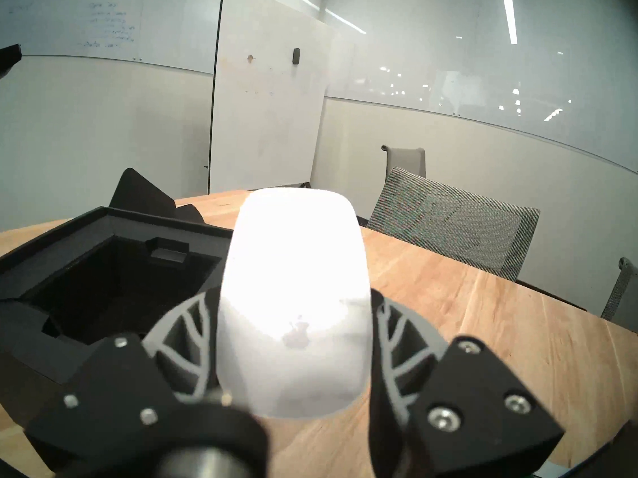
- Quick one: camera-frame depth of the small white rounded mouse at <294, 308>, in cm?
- The distance from the camera to the small white rounded mouse at <294, 308> is 9.6 cm.
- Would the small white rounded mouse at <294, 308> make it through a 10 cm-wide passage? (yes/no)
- yes
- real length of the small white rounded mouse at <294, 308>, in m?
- The span of the small white rounded mouse at <294, 308> along its longest direction is 0.099 m.
